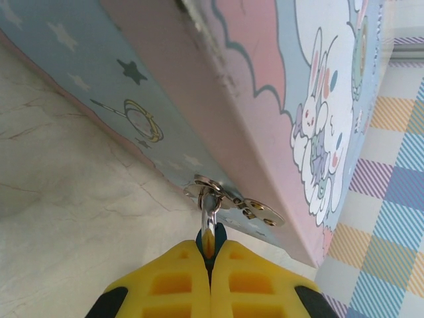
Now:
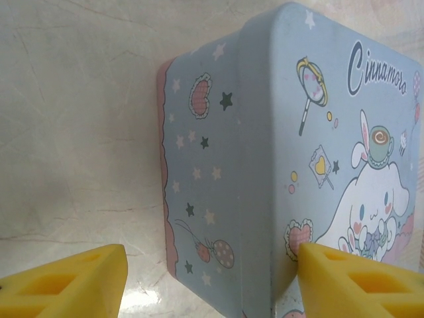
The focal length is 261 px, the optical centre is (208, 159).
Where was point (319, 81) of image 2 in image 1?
out of view
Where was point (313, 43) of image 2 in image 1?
out of view
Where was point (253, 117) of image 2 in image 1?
out of view
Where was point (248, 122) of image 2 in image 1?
out of view
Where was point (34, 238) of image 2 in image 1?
out of view
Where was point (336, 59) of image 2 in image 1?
out of view
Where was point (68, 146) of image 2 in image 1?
out of view
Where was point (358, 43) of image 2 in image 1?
out of view
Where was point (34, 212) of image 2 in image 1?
out of view
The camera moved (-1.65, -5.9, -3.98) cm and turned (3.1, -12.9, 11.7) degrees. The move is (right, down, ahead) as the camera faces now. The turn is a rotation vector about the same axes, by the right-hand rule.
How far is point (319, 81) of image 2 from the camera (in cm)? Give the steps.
Same point in image 1: out of view, so can't triangulate
Estimated depth ~ 9.0 cm
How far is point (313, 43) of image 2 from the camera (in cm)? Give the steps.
Same point in image 1: out of view, so can't triangulate
Estimated depth ~ 8.5 cm
